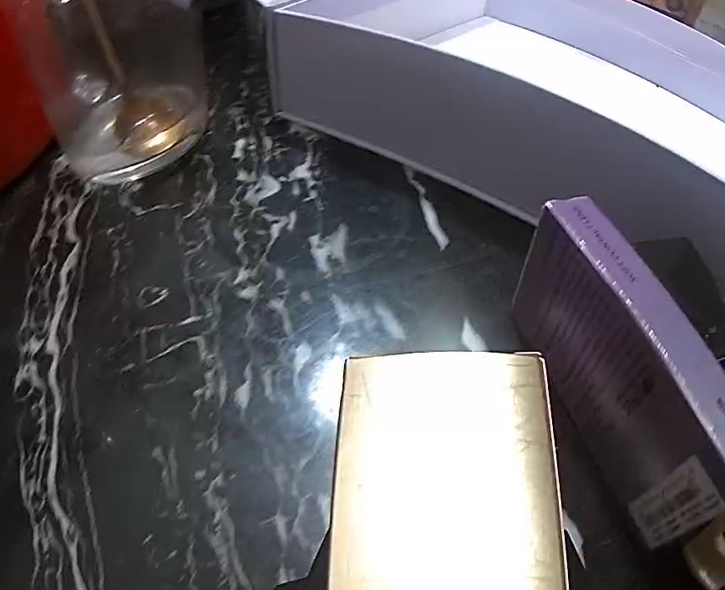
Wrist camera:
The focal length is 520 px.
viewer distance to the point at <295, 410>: 14.4 centimetres
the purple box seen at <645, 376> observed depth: 10.4 centimetres
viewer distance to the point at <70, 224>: 20.3 centimetres
